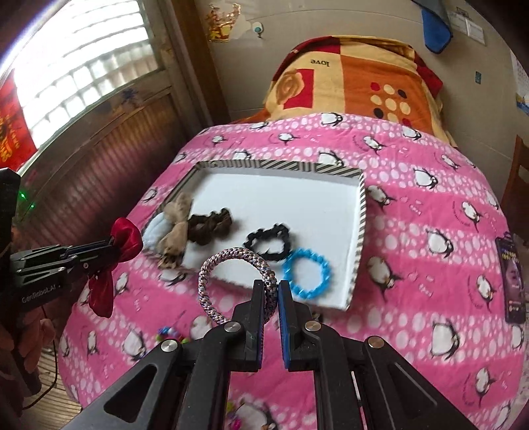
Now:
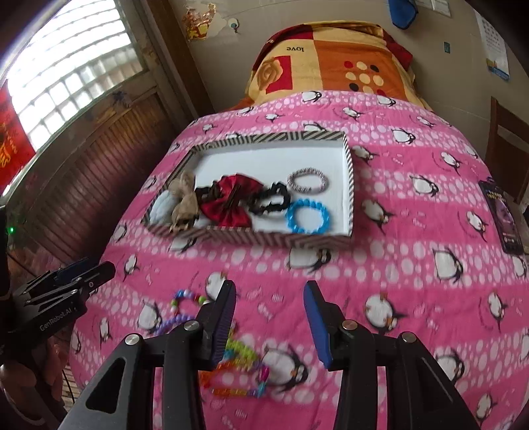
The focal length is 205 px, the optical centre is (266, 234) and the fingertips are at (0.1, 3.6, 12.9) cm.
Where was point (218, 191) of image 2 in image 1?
[214, 224]
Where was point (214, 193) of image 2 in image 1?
[209, 226]
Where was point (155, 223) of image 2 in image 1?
[147, 249]
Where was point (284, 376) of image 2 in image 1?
[255, 428]
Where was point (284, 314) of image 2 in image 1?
[266, 372]
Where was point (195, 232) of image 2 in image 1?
[184, 270]
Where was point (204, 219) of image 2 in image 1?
[196, 254]
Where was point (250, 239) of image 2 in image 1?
[241, 287]
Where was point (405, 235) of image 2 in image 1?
[407, 303]
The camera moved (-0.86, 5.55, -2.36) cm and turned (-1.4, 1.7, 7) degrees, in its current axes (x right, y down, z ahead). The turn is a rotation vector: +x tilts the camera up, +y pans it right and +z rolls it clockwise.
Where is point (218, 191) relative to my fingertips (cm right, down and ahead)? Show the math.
In image 1: (214, 224)
Lens distortion: small
Without the rotation = (214, 224) rotated by (1.4, -1.7, -7) degrees = (206, 226)
Parallax in y = 226 - 191 = 35 px
Pixels from centre = 226 - 234 = -8 px
Depth = (focal length · move down - pixels from centre · move ahead) / parallax = (205 · 5.55 - (-8) · (-2.36)) / 35 = (1137.75 - 18.88) / 35 = 1118.87 / 35 = 32.0 cm
Right of the camera ≈ -7.7 cm
Down from the camera ≈ -7.0 cm
Offset = (right, down, depth) - fingertips = (-7.7, -7.0, 32.0) - (0.1, 3.6, 12.9) = (-7.8, -10.6, 19.1) cm
Between the fingers? no
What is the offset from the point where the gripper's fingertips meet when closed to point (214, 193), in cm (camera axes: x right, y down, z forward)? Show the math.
In image 1: (209, 226)
Lens distortion: small
Without the rotation = (209, 226) rotated by (1.4, -1.7, -7) degrees = (201, 228)
Parallax in y = 228 - 193 = 35 px
Pixels from centre = 228 - 234 = -6 px
Depth = (focal length · move down - pixels from centre · move ahead) / parallax = (205 · 5.55 - (-6) · (-2.36)) / 35 = (1137.75 - 14.16) / 35 = 1123.59 / 35 = 32.1 cm
Right of the camera ≈ -8.3 cm
Down from the camera ≈ -6.7 cm
Offset = (right, down, depth) - fingertips = (-8.3, -6.7, 32.1) - (0.1, 3.6, 12.9) = (-8.4, -10.3, 19.2) cm
Between the fingers? no
